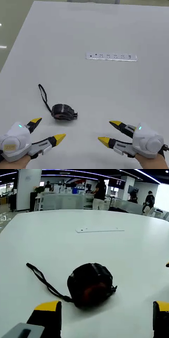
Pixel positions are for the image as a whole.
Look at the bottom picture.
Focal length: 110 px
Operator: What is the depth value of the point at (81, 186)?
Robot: 5.654 metres.
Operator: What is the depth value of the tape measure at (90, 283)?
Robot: 0.176 metres.
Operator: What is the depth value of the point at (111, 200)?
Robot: 3.334 metres.
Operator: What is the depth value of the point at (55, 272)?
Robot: 0.294 metres.
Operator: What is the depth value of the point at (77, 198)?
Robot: 1.077 metres.
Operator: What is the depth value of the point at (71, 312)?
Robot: 0.198 metres.
